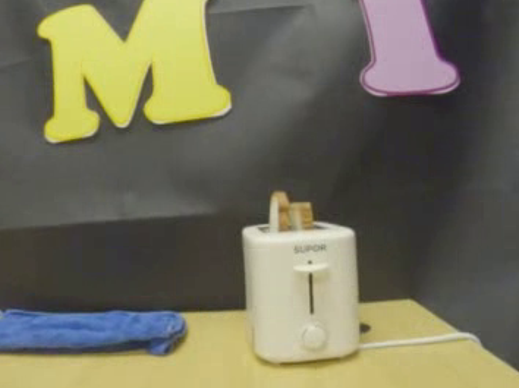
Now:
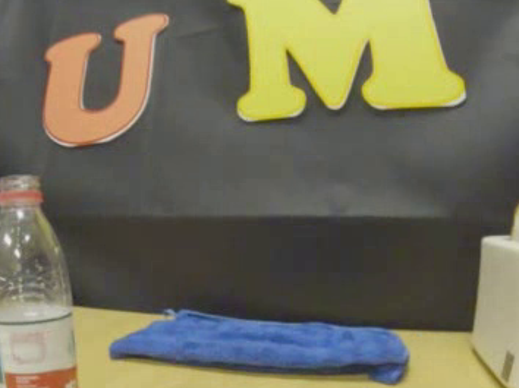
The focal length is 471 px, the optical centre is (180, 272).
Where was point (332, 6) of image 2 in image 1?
[122, 34]
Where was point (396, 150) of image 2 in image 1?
[174, 158]
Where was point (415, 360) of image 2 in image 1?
[193, 336]
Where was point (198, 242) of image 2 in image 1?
[17, 250]
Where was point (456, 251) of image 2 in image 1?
[229, 240]
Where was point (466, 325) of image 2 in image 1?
[242, 304]
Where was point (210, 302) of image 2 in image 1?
[32, 301]
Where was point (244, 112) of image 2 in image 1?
[49, 134]
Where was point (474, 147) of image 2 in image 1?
[240, 149]
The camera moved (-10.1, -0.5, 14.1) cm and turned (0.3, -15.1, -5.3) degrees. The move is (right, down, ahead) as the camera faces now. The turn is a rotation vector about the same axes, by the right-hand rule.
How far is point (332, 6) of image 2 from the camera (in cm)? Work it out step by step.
Match in image 1: (122, 34)
Lens distortion: too large to triangulate
Estimated depth ≈ 61.3 cm
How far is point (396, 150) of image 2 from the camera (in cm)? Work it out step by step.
Match in image 1: (174, 158)
Lens distortion: too large to triangulate
Estimated depth ≈ 59.2 cm
